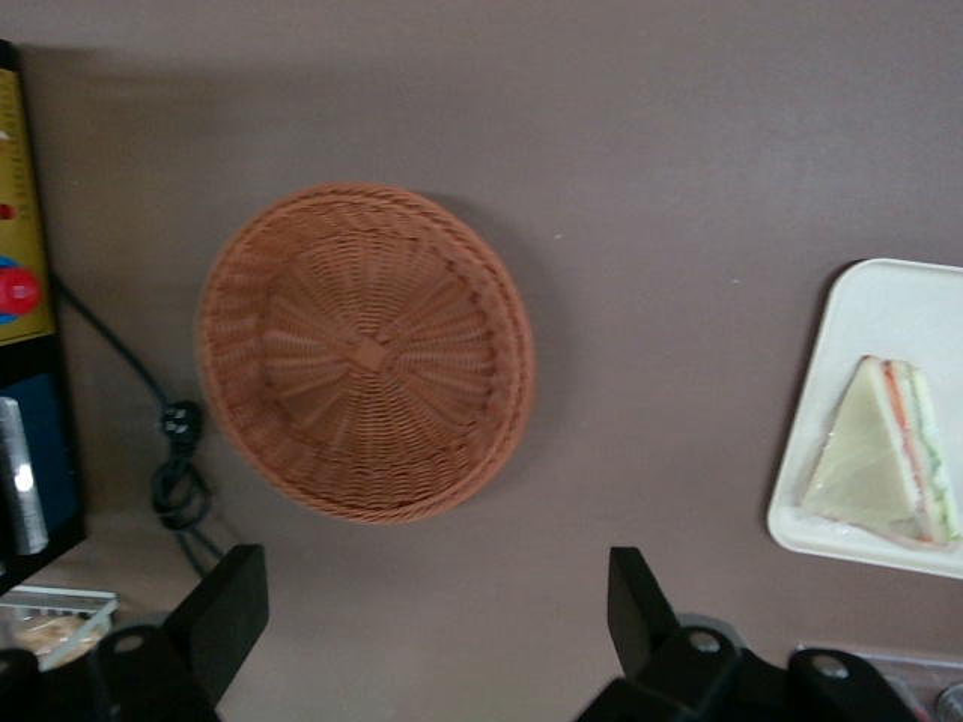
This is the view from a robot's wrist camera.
1. What's the left-right, up-down, front-back correction to get the jaws on the basket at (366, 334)?
left: 9.2 centimeters; up: 2.3 centimeters; forward: 36.5 centimeters
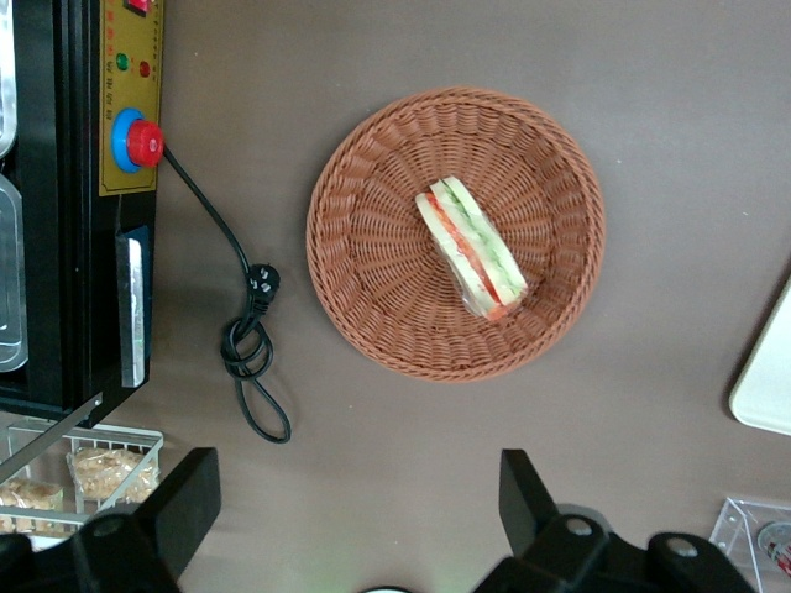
2. What's the left-right, up-down, front-back correction to get the jaws on the sandwich?
right: 9.2 centimeters; up: 3.5 centimeters; forward: 27.1 centimeters
